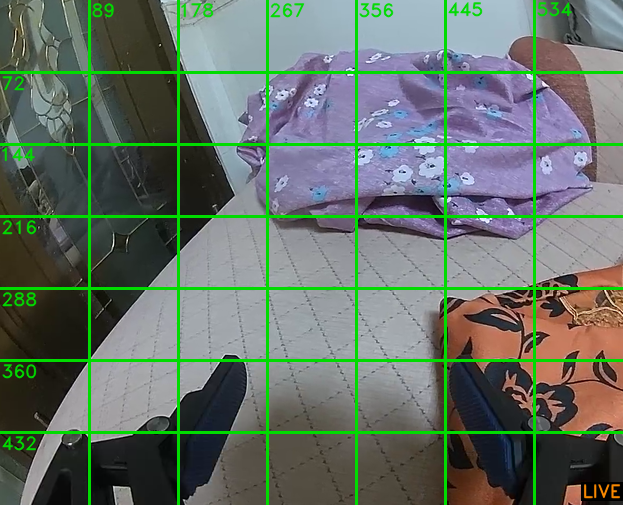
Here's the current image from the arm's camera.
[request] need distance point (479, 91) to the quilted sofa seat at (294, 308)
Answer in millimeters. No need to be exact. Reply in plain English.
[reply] Roughly 369mm.
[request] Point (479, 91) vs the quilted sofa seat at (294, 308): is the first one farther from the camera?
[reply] Yes.
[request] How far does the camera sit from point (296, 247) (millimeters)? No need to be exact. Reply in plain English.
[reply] Close to 388mm.
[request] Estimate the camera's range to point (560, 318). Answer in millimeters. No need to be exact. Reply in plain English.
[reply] Roughly 182mm.
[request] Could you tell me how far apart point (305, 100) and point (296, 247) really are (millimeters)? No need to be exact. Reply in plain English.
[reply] Somewhere around 367mm.
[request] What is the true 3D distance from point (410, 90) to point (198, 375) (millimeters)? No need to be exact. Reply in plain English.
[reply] Best guess: 458mm.
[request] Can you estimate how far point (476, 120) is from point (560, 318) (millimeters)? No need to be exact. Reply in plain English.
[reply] Looks like 250mm.
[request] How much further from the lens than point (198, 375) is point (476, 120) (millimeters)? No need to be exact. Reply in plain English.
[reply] Depth difference is 60mm.
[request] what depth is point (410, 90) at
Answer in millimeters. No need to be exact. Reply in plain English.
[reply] 422mm from the camera.
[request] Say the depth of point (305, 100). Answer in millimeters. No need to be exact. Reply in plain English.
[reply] About 601mm from the camera.
